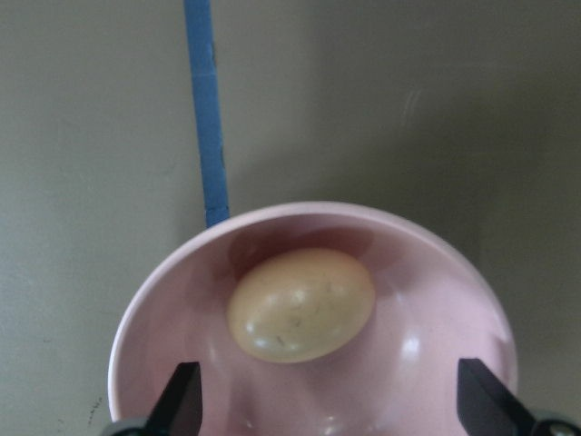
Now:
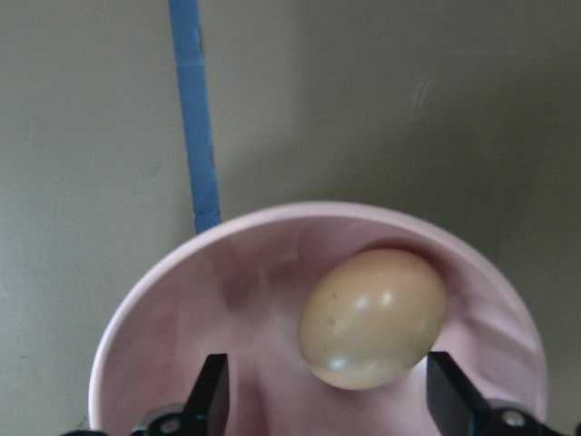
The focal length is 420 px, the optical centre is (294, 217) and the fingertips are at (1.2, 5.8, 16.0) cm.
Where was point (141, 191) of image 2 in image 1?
[157, 188]
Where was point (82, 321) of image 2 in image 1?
[101, 307]
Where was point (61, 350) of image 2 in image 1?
[81, 334]
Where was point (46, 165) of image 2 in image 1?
[73, 165]
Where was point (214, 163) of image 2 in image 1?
[224, 163]
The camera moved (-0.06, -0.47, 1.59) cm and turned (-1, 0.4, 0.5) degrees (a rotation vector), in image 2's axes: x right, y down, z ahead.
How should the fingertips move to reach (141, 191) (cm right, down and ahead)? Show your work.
Same point in image 1: (157, 188)
Lens distortion: small
Corrected for the turn = (157, 188) rotated by (1, -0.4, -0.5) degrees = (153, 182)
Disparity in x = 153 - 141 = 12 px
Pixels from centre = 153 - 294 = -141 px
Depth = (focal length * move right - pixels from centre * move ahead) / disparity = (420 * (-0.06) - (-141) * 1.59) / 12 = (-25.2 - (-224.19)) / 12 = 198.99 / 12 = 16.6 cm
Right of the camera = (x - centre x) * depth / focal length = (141 - 294) * 16.6 / 420 = -6.0 cm
Down from the camera = (y - centre y) * depth / focal length = (191 - 217) * 16.6 / 420 = -1.0 cm
Offset = (right, down, depth) - fingertips = (-6.0, -1.0, 16.6) - (1.2, 5.8, 16.0) = (-7.2, -6.8, 0.6) cm
Between the fingers? no
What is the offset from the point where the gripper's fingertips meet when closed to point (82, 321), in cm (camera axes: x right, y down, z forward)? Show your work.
Same point in image 1: (101, 307)
Lens distortion: small
Corrected for the turn = (101, 307) rotated by (1, -0.4, -0.5) degrees = (99, 301)
Disparity in y = 301 - 321 = -20 px
Pixels from centre = 301 - 217 = 84 px
Depth = (focal length * move down - pixels from centre * move ahead) / disparity = (420 * (-0.47) - 84 * 1.59) / (-20) = (-197.4 - 133.56) / (-20) = -330.96 / (-20) = 16.5 cm
Right of the camera = (x - centre x) * depth / focal length = (82 - 294) * 16.5 / 420 = -8.3 cm
Down from the camera = (y - centre y) * depth / focal length = (321 - 217) * 16.5 / 420 = 4.1 cm
Offset = (right, down, depth) - fingertips = (-8.3, 4.1, 16.5) - (1.2, 5.8, 16.0) = (-9.5, -1.7, 0.5) cm
Between the fingers? no
